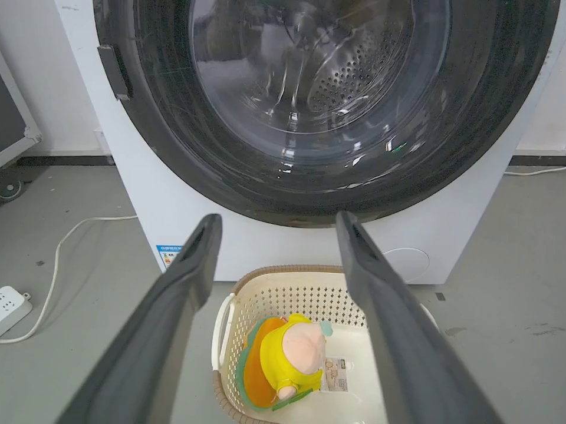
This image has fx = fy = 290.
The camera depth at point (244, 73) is 39.0cm.
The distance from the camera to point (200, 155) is 39.4cm.
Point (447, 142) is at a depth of 35.8cm.
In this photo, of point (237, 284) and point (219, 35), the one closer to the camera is point (219, 35).
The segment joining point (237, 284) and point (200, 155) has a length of 21.2cm.
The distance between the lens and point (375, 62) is 39.0cm.
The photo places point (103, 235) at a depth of 80.0cm.
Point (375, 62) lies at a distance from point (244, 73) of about 18.4cm.
